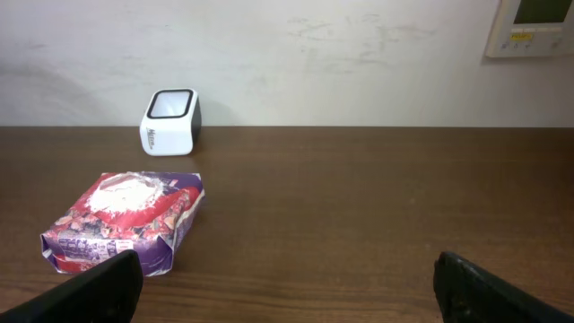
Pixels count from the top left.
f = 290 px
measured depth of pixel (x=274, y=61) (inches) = 22.4
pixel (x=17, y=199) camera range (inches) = 16.5
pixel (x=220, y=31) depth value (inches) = 21.6
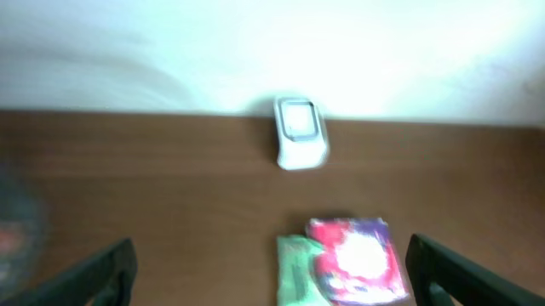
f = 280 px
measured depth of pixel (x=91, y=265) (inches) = 2.9
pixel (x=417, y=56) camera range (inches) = 21.5
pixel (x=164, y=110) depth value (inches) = 22.8
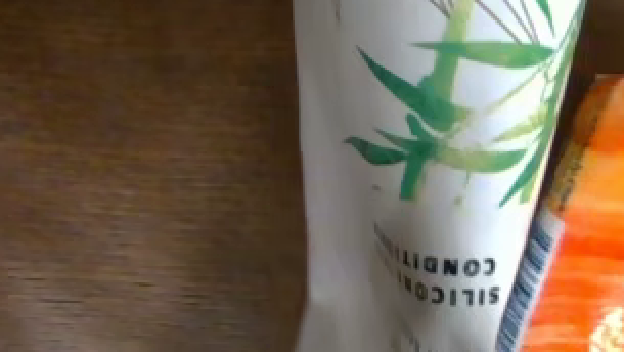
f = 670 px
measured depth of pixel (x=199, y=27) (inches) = 5.4
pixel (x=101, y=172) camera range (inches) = 5.9
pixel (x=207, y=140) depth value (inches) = 5.6
